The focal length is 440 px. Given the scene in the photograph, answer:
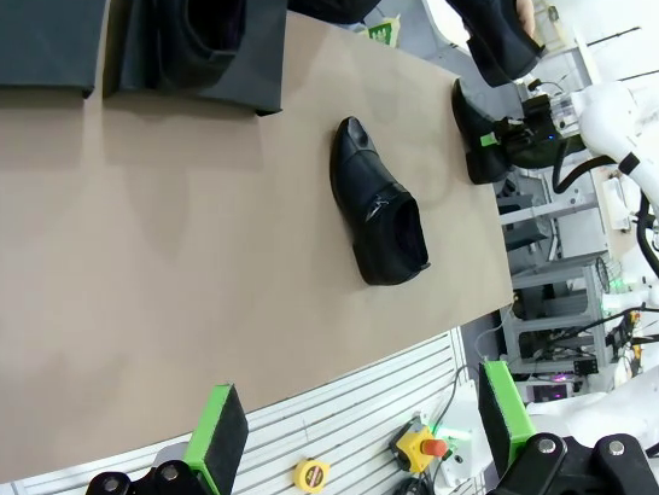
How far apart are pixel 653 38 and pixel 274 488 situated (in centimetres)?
428.8

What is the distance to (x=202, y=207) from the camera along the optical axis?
51.3 cm

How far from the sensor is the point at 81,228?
411mm

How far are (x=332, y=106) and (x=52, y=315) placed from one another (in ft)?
1.71

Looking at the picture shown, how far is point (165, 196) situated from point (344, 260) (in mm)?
285

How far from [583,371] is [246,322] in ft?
8.47

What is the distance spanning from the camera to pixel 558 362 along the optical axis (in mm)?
2449

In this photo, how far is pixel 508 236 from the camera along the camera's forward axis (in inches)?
109.33

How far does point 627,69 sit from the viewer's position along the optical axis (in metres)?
3.05

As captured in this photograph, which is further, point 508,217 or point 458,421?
point 508,217

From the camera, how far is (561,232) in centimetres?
346.1

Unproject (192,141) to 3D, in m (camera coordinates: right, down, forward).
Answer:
(-0.170, -0.131, 0.517)

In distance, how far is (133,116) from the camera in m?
0.47

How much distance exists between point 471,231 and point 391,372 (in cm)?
35.2

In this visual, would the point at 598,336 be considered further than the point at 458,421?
Yes

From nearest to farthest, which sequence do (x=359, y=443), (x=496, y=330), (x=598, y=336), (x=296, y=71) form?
1. (x=296, y=71)
2. (x=359, y=443)
3. (x=598, y=336)
4. (x=496, y=330)

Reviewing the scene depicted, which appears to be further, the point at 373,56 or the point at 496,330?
the point at 496,330

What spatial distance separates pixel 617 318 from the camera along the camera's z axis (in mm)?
2144

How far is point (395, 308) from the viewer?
717 millimetres

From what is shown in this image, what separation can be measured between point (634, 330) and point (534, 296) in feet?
2.54

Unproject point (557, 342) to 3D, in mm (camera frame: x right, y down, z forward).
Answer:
(1464, 608, 2524)

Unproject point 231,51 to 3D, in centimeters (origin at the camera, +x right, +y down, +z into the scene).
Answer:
(-9.5, -18.5, 38.1)

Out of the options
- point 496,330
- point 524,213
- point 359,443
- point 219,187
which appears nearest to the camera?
point 219,187
